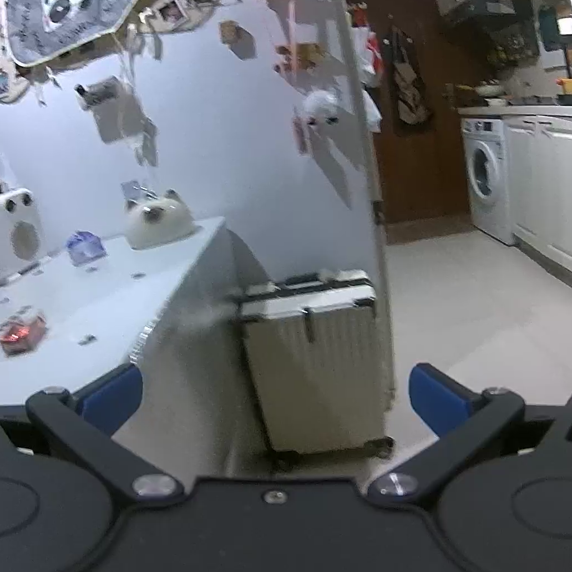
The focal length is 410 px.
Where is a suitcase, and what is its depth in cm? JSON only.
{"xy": [323, 381], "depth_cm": 103.6}
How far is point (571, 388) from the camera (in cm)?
112.4
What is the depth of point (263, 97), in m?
1.028
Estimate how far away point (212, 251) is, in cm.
90.9
